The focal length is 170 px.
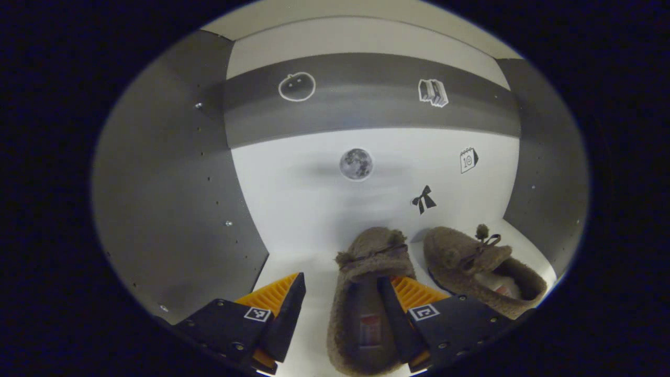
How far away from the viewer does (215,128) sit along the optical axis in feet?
0.472

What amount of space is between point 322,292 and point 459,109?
13.54 inches

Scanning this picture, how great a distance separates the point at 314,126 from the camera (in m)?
0.171

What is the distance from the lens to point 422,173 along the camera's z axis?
200mm

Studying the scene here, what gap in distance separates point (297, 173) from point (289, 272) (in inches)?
6.45

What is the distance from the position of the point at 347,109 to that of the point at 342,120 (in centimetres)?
1.5

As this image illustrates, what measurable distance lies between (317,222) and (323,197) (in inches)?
1.69

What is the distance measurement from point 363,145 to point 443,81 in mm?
166

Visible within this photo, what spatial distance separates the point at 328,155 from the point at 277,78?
0.124 meters

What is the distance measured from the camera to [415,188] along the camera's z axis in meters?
0.208

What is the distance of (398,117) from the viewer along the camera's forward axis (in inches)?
6.67

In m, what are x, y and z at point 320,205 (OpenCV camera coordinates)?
(-0.019, 0.021, 0.210)

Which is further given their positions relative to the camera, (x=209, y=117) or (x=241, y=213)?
(x=241, y=213)

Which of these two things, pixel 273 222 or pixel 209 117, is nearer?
pixel 209 117

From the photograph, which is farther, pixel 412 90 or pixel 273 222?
pixel 273 222

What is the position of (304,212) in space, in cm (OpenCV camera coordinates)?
(-4.1, 3.2, 21.4)

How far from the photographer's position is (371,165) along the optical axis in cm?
19.3

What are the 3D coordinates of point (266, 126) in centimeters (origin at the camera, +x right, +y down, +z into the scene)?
(-7.9, -8.2, 16.6)

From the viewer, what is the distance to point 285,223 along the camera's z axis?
8.62 inches

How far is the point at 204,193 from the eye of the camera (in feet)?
0.429

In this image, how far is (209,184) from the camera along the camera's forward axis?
14.0cm
